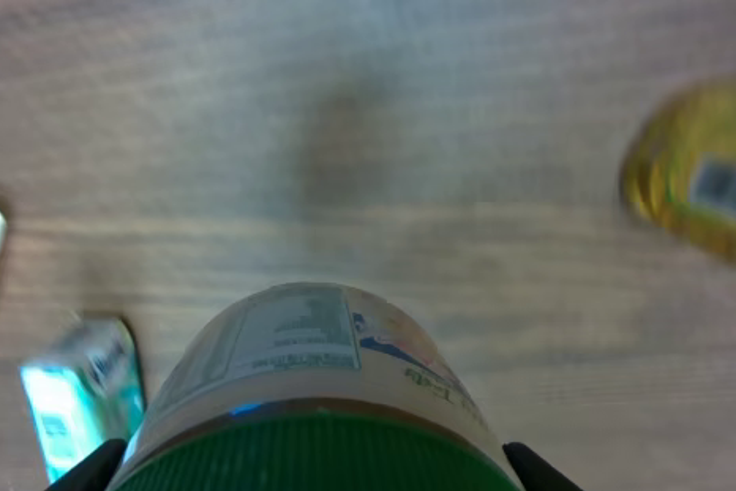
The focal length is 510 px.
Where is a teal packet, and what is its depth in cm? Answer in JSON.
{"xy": [81, 378], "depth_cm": 21.2}
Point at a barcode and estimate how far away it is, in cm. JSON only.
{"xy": [727, 190], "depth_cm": 16.8}
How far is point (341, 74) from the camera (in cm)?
21.2
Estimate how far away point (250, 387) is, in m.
0.074
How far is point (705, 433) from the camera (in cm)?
27.2
